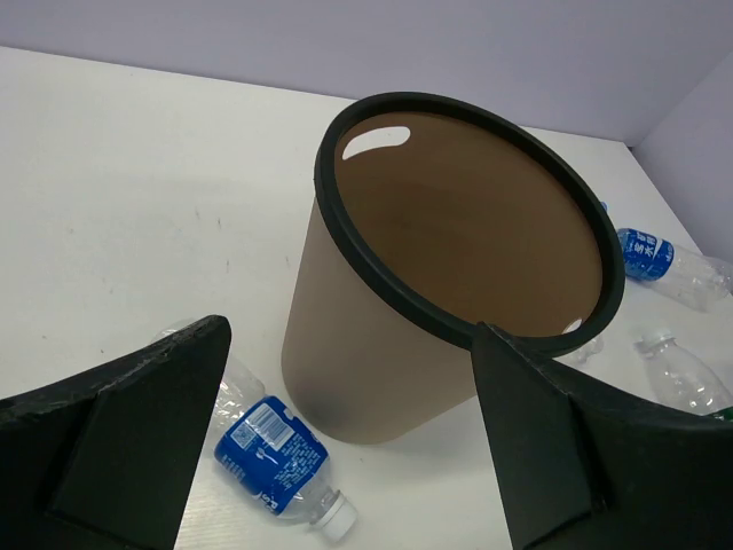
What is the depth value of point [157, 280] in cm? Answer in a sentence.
The estimated depth of point [157, 280] from the camera is 43.7 cm.
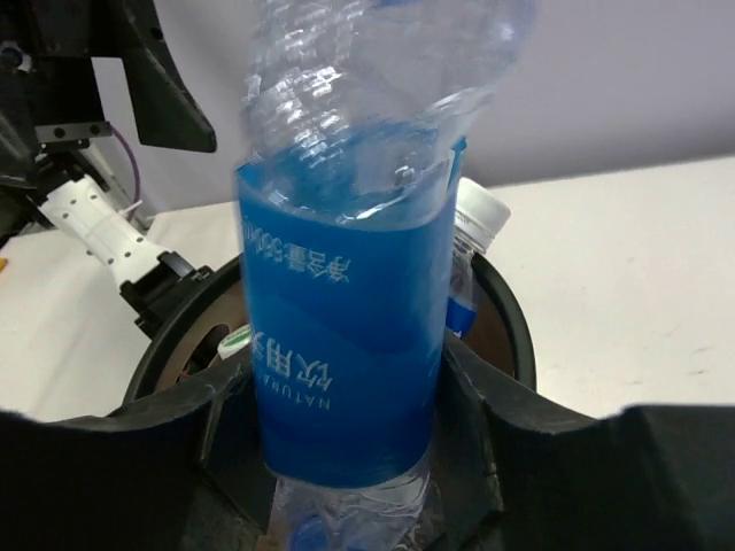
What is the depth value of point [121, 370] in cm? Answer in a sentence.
The estimated depth of point [121, 370] from the camera is 56.7 cm.
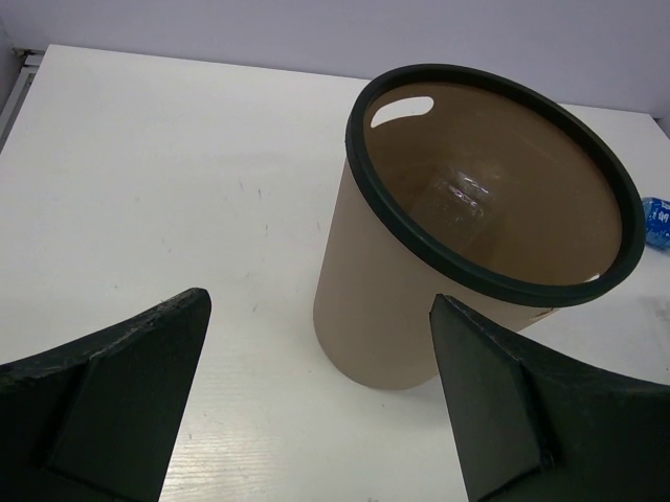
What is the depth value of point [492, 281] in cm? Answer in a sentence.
The estimated depth of point [492, 281] from the camera is 19.8 cm.
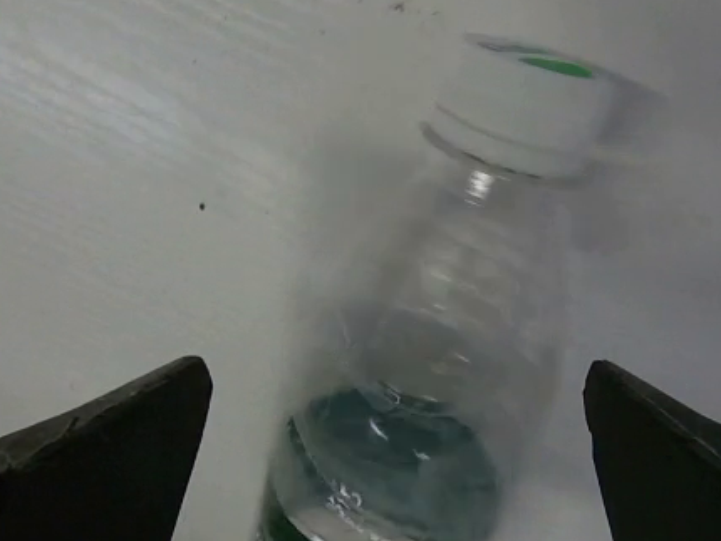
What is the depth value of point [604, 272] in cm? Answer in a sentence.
The estimated depth of point [604, 272] from the camera is 17.2 cm.
